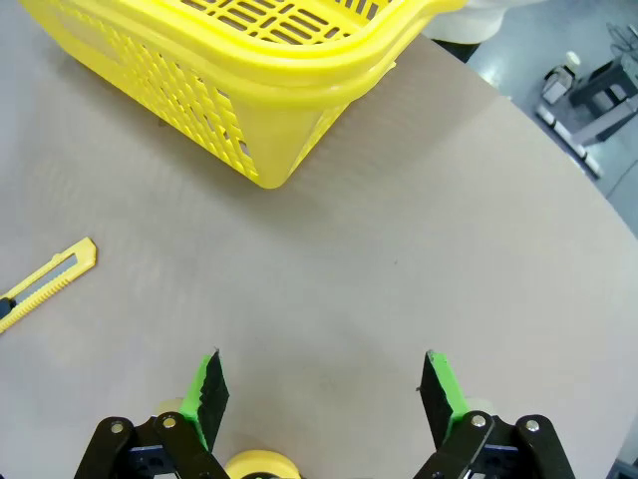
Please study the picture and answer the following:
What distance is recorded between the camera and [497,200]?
29.1 cm

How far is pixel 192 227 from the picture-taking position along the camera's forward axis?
9.94 inches

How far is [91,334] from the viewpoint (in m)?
0.226

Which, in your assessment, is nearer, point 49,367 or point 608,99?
point 49,367

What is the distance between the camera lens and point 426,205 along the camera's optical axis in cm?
28.0

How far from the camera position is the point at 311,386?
24.2 centimetres

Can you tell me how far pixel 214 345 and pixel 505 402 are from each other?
0.784 ft

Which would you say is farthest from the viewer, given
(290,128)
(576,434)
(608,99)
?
(608,99)

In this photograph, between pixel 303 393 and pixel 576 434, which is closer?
pixel 303 393

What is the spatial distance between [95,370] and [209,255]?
126 millimetres

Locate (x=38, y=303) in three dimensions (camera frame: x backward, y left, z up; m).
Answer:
(-0.220, 0.220, -0.044)

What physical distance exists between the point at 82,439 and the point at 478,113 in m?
0.445

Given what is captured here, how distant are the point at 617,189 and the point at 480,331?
1904 millimetres

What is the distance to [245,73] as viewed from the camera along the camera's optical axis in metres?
0.077

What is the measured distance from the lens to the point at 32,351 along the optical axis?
8.45 inches

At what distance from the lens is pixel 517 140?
309 mm

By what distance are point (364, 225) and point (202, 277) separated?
0.124 m

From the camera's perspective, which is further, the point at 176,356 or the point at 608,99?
the point at 608,99

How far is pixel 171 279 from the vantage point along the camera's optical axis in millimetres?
243

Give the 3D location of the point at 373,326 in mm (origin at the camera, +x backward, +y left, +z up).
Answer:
(-256, -39, -57)

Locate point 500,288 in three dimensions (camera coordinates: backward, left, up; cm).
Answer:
(-27.6, -15.2, -3.4)

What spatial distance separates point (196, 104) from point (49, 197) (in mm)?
185

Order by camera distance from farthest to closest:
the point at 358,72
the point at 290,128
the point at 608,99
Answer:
the point at 608,99 → the point at 290,128 → the point at 358,72
